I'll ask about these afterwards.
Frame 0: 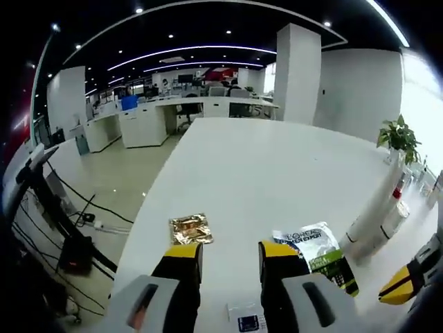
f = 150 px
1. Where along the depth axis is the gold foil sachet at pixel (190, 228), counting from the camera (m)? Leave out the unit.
0.22
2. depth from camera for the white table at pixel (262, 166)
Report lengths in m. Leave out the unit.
0.39
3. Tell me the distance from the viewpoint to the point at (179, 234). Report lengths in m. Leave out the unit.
0.21
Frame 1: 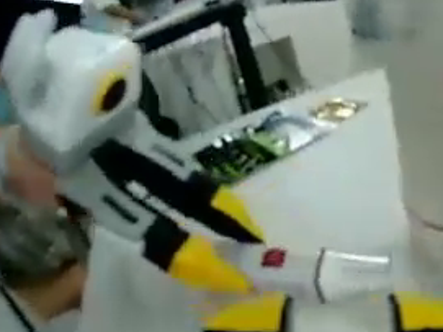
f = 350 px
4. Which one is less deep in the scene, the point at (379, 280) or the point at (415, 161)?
point at (415, 161)
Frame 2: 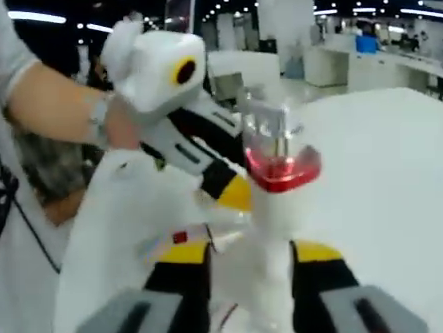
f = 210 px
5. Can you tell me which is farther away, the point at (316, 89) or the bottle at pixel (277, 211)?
point at (316, 89)
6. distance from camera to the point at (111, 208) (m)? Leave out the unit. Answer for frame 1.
0.20
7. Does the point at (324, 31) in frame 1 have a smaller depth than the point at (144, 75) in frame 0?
Yes.
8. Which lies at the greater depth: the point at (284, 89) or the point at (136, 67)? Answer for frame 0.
point at (136, 67)
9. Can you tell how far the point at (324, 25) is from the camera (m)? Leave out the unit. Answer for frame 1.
1.86
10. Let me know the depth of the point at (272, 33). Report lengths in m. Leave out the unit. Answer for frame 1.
1.85
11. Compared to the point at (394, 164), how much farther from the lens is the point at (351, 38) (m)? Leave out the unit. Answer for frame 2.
1.89
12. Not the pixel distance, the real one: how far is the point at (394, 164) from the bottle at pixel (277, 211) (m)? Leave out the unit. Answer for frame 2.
0.29
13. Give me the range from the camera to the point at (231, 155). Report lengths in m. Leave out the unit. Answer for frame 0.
0.44
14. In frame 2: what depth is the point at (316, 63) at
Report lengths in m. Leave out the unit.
2.83
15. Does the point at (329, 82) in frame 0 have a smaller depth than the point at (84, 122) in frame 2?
No.
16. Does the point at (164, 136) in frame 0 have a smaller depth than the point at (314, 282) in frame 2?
No.
